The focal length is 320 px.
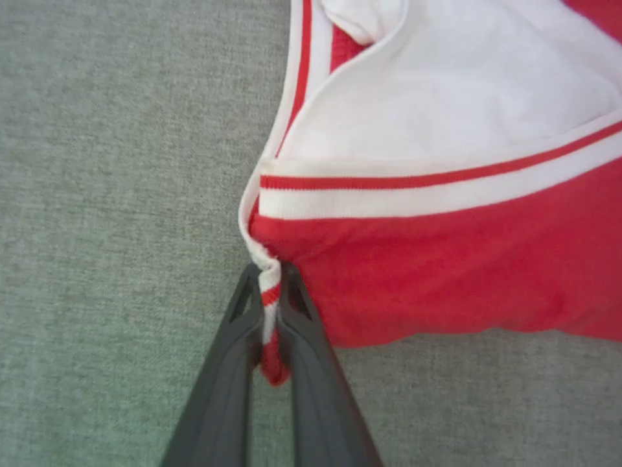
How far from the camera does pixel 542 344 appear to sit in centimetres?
11.6

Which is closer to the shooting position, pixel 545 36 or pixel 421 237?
pixel 421 237

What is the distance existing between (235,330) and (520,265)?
9.4cm

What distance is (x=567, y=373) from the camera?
0.117m

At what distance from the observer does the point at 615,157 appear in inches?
4.77

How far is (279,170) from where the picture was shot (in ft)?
0.309

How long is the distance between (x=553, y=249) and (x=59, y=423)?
6.57 inches

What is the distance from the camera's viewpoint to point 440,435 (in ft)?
0.351

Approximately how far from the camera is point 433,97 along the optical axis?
0.114m

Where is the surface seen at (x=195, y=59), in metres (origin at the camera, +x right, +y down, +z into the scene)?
(-0.042, -0.064, 0.112)

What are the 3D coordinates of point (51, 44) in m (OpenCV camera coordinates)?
(-0.095, -0.070, 0.105)

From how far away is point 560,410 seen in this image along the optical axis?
0.115 m

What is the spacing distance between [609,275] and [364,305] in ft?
0.289

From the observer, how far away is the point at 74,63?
0.105 meters

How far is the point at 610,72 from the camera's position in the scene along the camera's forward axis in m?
0.128

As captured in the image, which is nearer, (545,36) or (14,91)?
(14,91)

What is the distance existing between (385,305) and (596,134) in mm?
102

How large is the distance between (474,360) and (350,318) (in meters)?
0.048

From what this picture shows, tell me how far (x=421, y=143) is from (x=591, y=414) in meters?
0.113

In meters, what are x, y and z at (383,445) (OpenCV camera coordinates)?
(0.023, 0.066, 0.103)

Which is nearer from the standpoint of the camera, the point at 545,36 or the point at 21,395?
the point at 21,395
